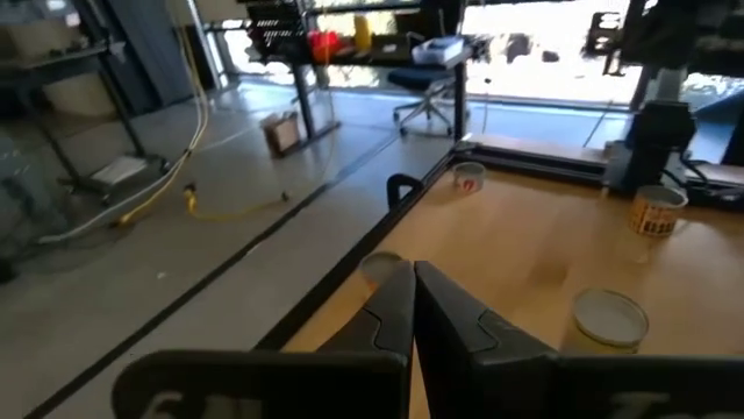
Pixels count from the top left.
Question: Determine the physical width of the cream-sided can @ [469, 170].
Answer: Looks like 5.9 centimeters.

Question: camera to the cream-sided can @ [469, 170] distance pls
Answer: That's 76.1 centimeters.

